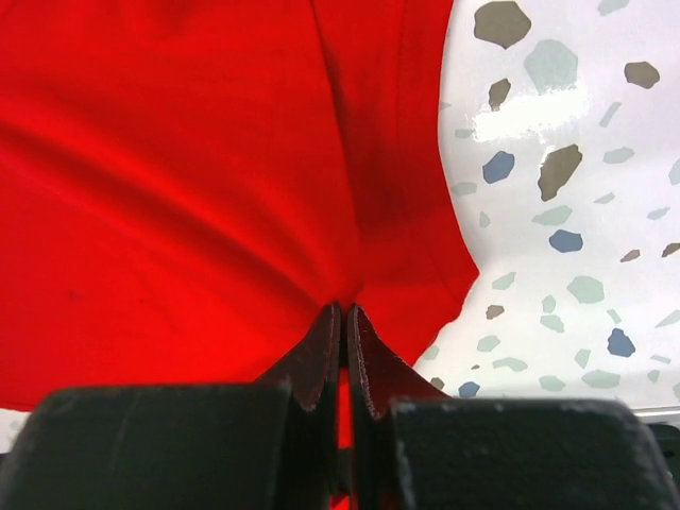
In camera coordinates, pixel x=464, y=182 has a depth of 19.4 centimetres.
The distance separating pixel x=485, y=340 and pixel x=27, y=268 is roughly 29.8 centimetres.
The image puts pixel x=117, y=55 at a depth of 18.6 centimetres.
